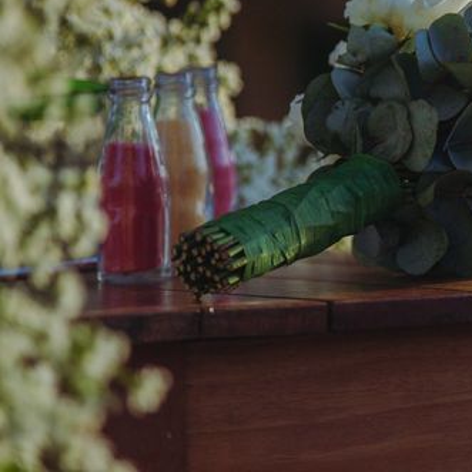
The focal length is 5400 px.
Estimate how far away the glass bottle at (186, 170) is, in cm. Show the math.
Opposite edges: (173, 73), (192, 229)
Real span ≈ 10.2 cm
Span in pixels = √((192 - 173)² + (229 - 73)²) = 157 px
Depth = focal length × real span / span in pixels = 5400 × 10.2 / 157 = 350.8 cm
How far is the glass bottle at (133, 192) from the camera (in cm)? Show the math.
Opposite edges: (130, 78), (134, 281)
Real span ≈ 12.8 cm
Span in pixels = √((134 - 130)² + (281 - 78)²) = 203 px
Depth = focal length × real span / span in pixels = 5400 × 12.8 / 203 = 340.5 cm
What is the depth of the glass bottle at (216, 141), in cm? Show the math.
Opposite edges: (204, 67), (228, 211)
Real span ≈ 9.8 cm
Span in pixels = √((228 - 204)² + (211 - 67)²) = 146 px
Depth = focal length × real span / span in pixels = 5400 × 9.8 / 146 = 362.5 cm
